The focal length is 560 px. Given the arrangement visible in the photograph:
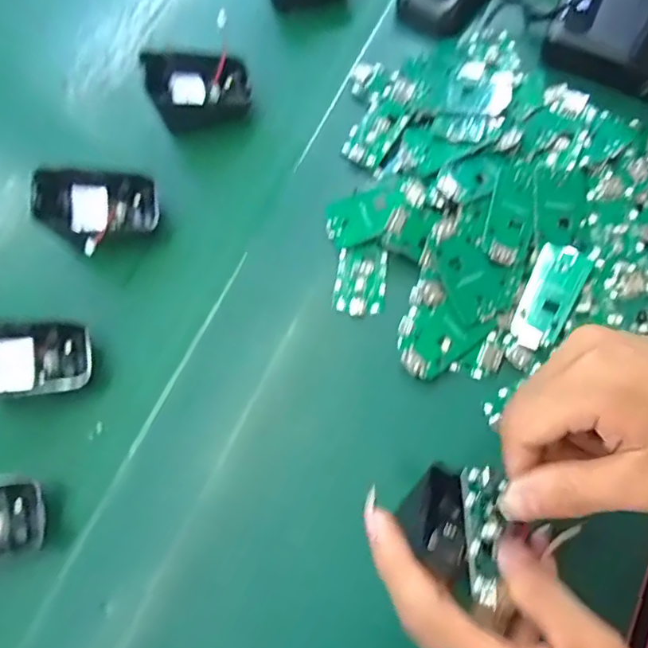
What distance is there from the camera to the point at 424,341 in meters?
0.33

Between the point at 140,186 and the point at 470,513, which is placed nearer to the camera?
the point at 470,513

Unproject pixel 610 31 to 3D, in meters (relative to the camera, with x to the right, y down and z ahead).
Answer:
(0.196, -0.197, 0.378)

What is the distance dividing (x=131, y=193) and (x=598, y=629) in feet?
1.18

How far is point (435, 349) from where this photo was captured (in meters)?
0.33

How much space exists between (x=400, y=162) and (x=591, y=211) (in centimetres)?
13.0

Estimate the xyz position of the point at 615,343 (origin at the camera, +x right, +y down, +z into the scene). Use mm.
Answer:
(117, 8, 211)

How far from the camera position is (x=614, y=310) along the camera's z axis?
0.32m

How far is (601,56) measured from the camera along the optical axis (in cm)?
38.5

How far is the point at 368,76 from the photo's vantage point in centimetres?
41.4

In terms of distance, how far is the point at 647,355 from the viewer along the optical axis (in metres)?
0.20

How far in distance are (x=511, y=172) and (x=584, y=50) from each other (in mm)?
114

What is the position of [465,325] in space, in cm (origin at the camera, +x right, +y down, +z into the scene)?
(8.7, 0.2, 33.3)

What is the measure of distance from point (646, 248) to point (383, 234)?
0.559 ft

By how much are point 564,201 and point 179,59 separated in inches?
10.76

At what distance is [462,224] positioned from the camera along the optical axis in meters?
0.34

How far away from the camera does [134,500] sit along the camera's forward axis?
37.8 cm

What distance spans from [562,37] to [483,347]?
22.9cm

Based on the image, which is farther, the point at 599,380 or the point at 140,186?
the point at 140,186

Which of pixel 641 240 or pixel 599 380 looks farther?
pixel 641 240

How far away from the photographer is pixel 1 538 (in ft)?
1.05

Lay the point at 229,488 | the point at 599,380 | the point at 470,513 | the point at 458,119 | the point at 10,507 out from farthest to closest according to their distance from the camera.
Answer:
the point at 229,488 → the point at 458,119 → the point at 10,507 → the point at 470,513 → the point at 599,380

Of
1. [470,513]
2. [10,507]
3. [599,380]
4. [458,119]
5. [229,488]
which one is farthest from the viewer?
[229,488]
